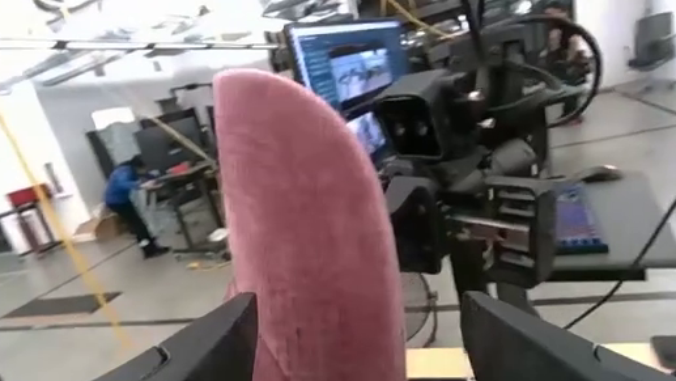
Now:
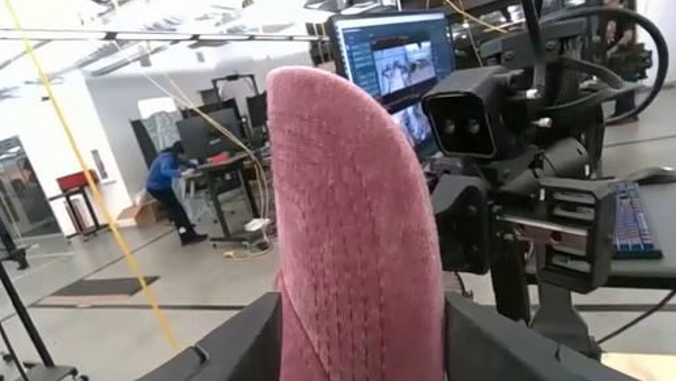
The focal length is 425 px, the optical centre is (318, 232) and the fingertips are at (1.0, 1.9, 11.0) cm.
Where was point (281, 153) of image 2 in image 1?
[231, 158]
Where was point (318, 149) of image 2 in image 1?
[270, 154]
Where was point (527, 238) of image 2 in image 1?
[482, 237]
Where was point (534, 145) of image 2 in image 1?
[482, 146]
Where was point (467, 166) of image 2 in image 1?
[418, 168]
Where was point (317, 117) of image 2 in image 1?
[267, 121]
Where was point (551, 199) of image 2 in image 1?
[497, 198]
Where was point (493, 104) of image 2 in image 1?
[438, 106]
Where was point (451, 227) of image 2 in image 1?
[403, 227]
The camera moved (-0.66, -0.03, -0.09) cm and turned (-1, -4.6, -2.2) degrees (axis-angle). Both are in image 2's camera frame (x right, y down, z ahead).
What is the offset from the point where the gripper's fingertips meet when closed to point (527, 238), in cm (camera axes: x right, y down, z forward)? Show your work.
Same point in image 1: (482, 237)
Lens distortion: small, but the point shifts too little to triangulate reliably
Depth ≈ 23.9 cm
Right of the camera = (x − centre x) × depth / focal length = (527 − 318) × 23.9 / 425 = 11.8 cm
Down from the camera = (y − centre y) × depth / focal length = (238 − 232) × 23.9 / 425 = 0.3 cm
From the fingertips = (right, down, depth) − fingertips = (11.8, 0.3, 23.9) − (1.0, 1.9, 11.0) = (10.8, -1.6, 12.9) cm
Between the fingers? no
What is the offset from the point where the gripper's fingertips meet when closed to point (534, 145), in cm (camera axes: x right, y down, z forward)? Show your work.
Same point in image 1: (482, 146)
Lens distortion: small
Without the rotation = (482, 146) rotated by (1, 4.6, 2.2) degrees = (527, 142)
Parallax in x = 527 − 534 = -7 px, too small to triangulate
Depth ≈ 28.6 cm
Right of the camera = (x − centre x) × depth / focal length = (534 − 318) × 28.6 / 425 = 14.5 cm
Down from the camera = (y − centre y) × depth / focal length = (145 − 232) × 28.6 / 425 = -5.9 cm
From the fingertips = (right, down, depth) − fingertips = (14.5, -5.9, 28.6) − (1.0, 1.9, 11.0) = (13.5, -7.8, 17.6) cm
Between the fingers? no
